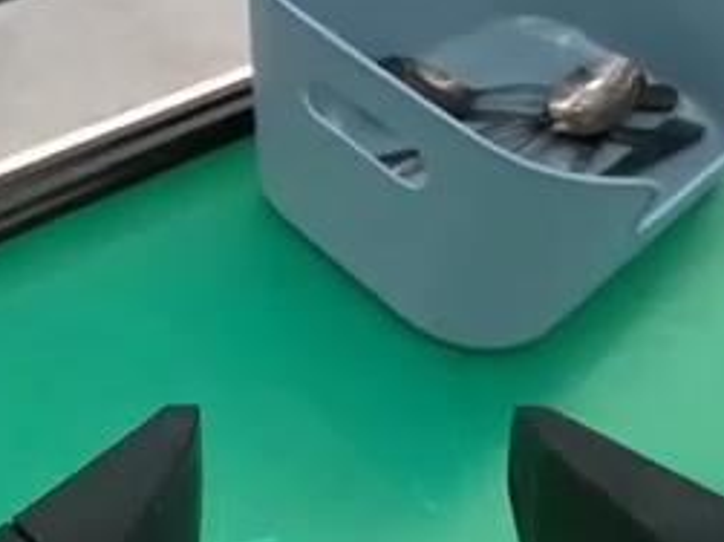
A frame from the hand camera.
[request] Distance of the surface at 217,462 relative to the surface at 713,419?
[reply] approx 8.0 inches
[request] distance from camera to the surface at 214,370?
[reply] The surface at 214,370 sits about 14.1 inches away.
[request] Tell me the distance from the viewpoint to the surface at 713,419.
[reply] 15.4 inches from the camera.
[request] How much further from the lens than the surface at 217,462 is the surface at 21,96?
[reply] 51.4 inches.
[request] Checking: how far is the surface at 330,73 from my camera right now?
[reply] 12.8 inches, roughly.
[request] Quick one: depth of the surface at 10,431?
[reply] I'd estimate 12.7 inches.
